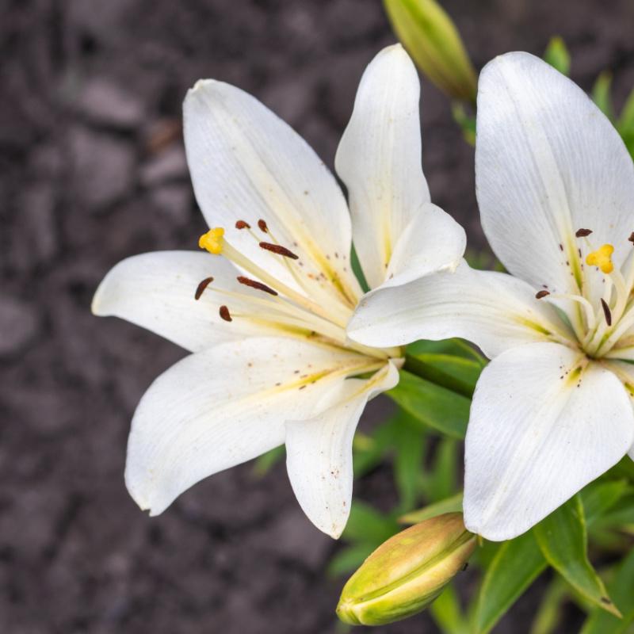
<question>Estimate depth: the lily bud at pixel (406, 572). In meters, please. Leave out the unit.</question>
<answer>0.417</answer>
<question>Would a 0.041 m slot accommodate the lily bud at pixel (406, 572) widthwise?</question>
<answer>Yes</answer>
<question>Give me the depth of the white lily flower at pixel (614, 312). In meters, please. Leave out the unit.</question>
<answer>0.454</answer>
